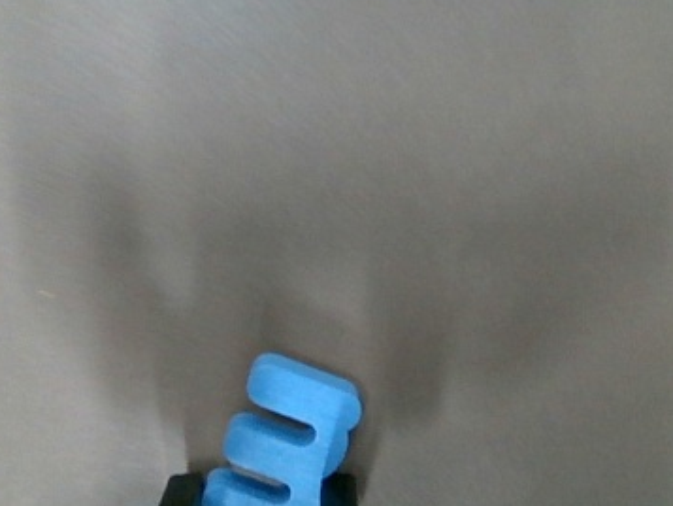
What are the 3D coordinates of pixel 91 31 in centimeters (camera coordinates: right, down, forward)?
(-5.0, -4.5, 14.7)

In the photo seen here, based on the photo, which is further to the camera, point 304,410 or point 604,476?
point 604,476

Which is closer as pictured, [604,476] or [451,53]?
[451,53]

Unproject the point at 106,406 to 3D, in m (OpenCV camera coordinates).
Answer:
(-0.052, 0.035, 0.164)

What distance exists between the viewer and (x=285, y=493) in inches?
5.98

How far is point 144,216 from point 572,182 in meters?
0.09

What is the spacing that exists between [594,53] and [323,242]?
6.9 cm

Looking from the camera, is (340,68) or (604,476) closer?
(340,68)

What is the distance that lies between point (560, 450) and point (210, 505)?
0.266 ft

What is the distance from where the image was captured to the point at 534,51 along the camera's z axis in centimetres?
15.2

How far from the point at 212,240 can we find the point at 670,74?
10.3 centimetres

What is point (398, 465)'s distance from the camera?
17.0cm

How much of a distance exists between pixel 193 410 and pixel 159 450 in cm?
1.3

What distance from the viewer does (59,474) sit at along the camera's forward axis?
167 mm

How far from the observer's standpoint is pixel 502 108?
154mm

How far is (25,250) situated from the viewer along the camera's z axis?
0.512 ft

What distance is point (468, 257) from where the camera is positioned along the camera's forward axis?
16.0 cm

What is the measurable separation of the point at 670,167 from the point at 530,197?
3.1 centimetres

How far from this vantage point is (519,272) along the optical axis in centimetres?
16.2

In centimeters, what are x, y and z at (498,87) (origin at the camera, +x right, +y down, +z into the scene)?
(3.4, -3.4, 15.3)

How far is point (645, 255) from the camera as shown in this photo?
6.39 inches
